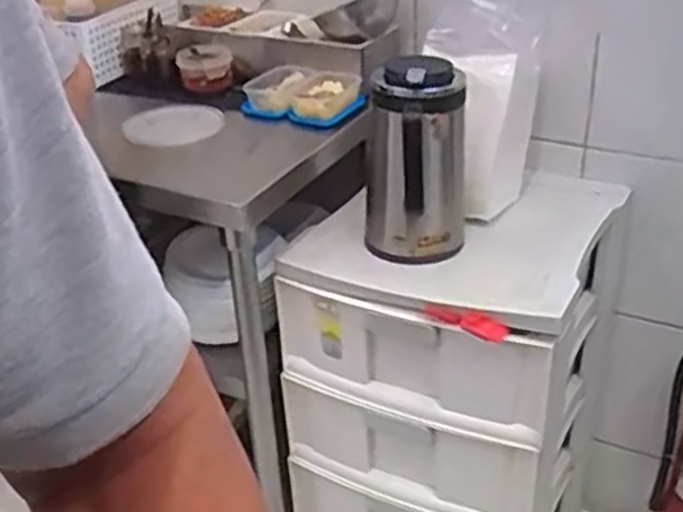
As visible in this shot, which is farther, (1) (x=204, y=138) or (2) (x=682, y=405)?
(2) (x=682, y=405)

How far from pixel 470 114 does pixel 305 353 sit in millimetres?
425

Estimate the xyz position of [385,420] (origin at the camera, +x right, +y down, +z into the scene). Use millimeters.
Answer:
(64, 241, 1209)

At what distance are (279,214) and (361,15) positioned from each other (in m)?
0.38

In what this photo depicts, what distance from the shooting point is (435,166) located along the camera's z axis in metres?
1.10

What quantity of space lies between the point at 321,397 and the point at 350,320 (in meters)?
0.16

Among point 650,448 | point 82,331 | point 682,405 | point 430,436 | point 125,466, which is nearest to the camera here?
point 82,331

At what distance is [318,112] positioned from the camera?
123.6 cm

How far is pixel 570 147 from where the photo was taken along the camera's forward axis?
4.638 ft

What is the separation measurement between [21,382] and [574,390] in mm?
1344

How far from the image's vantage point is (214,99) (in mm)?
1329

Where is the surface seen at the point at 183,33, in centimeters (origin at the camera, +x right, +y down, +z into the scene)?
(-26.5, -37.3, 139.0)

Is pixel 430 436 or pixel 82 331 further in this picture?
pixel 430 436

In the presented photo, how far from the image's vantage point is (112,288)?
0.907 feet

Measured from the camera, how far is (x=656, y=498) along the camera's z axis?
1.54 metres

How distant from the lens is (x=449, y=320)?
1.06 metres

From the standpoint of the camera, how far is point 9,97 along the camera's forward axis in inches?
9.32

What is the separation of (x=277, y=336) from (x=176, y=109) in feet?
1.27

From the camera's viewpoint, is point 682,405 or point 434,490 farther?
point 682,405

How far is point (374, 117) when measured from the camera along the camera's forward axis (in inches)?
43.21

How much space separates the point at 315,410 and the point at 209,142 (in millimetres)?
459

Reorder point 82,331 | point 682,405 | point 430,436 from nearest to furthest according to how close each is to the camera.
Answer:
1. point 82,331
2. point 430,436
3. point 682,405

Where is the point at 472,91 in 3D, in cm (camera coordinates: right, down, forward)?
(18.1, -22.8, 114.3)
